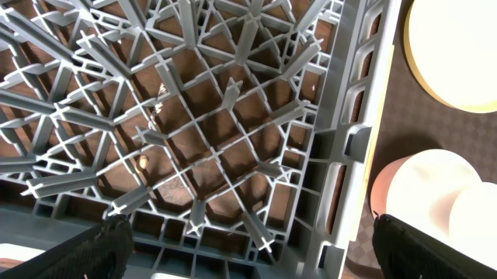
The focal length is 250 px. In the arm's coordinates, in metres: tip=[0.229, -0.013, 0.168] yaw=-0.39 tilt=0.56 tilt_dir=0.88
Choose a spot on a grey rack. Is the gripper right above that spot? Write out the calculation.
Grey rack: pixel (299, 250)
Going straight down, the gripper lands at: (219, 184)
Gap right in the image ≈ 0.077 m
Gap up in the image ≈ -0.063 m
Image right, in the arm's axes = (cos(yaw), sin(yaw)) = (cos(-0.39), sin(-0.39)) = (0.925, -0.380)
Image up, in the arm's axes = (-sin(yaw), cos(yaw)) = (0.380, 0.925)
Move = gap right × image right + gap up × image up = 0.077 × (0.925, -0.380) + (-0.063) × (0.380, 0.925) = (0.047, -0.088) m
Goal = tip + move = (0.229, -0.013) + (0.047, -0.088) = (0.276, -0.101) m
Length of the move = √(0.047² + (-0.088)²) = 0.100 m
Lined up (within 0.02 m)? 0.100 ≥ 0.02, so no
